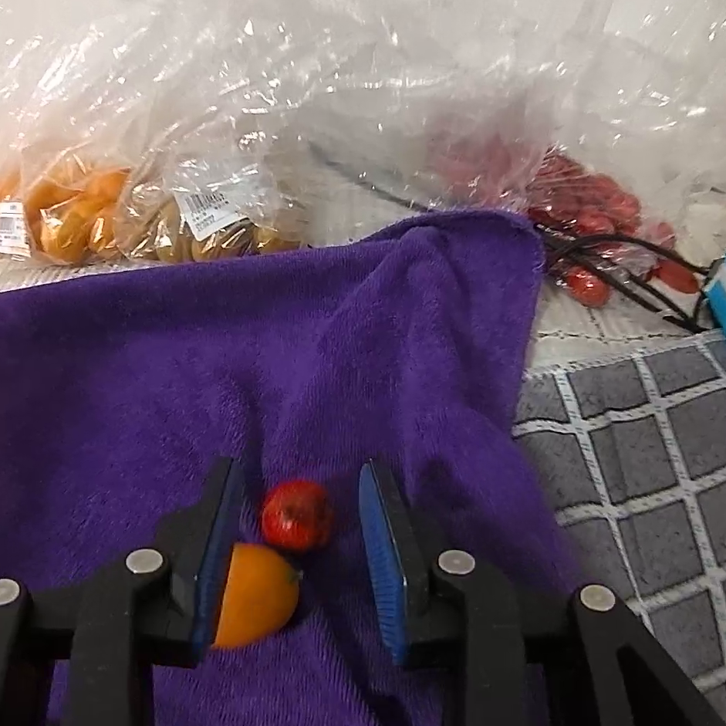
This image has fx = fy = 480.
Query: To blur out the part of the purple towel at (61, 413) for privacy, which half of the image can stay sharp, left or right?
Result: Right.
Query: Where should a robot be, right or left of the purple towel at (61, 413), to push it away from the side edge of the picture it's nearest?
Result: Left.
